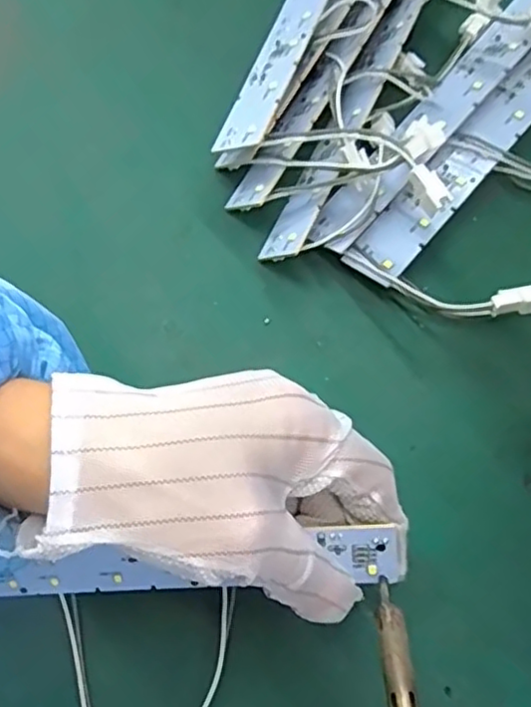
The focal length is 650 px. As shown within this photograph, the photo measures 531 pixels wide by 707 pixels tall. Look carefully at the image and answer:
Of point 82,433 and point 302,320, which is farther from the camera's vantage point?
point 302,320

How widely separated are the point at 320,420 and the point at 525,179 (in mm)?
169

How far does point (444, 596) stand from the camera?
24.5 cm

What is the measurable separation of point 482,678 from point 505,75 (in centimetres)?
25.3

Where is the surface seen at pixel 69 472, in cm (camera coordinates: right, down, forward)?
(-5.4, 3.3, 17.2)

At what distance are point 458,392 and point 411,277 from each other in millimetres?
52

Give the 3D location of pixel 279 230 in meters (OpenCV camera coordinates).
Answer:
(0.005, -0.052, 0.289)

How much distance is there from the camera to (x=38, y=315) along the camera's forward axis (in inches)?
9.12

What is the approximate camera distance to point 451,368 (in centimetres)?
27.8

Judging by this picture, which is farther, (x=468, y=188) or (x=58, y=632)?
(x=468, y=188)

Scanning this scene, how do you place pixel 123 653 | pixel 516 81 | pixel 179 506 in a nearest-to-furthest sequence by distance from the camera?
pixel 179 506
pixel 123 653
pixel 516 81

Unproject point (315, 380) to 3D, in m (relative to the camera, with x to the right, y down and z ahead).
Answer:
(0.020, 0.012, 0.275)

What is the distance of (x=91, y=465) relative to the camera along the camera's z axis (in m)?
0.17

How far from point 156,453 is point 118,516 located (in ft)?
0.07

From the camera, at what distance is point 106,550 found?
22.3cm

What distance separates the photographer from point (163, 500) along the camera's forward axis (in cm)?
17.4

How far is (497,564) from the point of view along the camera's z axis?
9.90 inches

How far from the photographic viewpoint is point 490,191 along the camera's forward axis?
303mm

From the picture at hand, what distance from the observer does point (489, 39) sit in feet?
1.04

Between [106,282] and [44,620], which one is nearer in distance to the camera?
[44,620]

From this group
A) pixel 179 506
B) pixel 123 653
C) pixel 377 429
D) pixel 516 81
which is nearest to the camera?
pixel 179 506

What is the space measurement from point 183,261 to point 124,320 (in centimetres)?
3.7

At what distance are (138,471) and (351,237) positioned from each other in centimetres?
15.0
